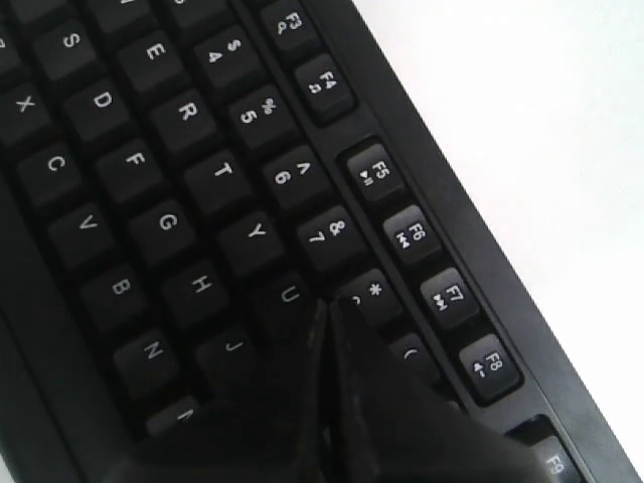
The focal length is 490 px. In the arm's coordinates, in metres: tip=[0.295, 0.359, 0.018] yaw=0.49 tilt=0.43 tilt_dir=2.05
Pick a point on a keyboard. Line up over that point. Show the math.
Keyboard: pixel (222, 163)
Where the gripper would land: (326, 353)
Offset right in the image ≈ -0.029 m
Offset up in the image ≈ 0.050 m
Image right, in the arm's axes = (cos(yaw), sin(yaw)) = (cos(0.49), sin(0.49)) = (0.882, 0.471)
Image up, in the arm's axes = (-sin(yaw), cos(yaw)) = (-0.471, 0.882)
Move = offset right * image right + offset up * image up = -0.029 * (0.882, 0.471) + 0.050 * (-0.471, 0.882) = (-0.049, 0.030) m
Target = tip + move = (0.295, 0.359) + (-0.049, 0.030) = (0.246, 0.389) m
Length of the move = sqrt((-0.049)^2 + 0.030^2) = 0.057 m
Lined up already (within 0.02 m)? 0.057 >= 0.02, so no
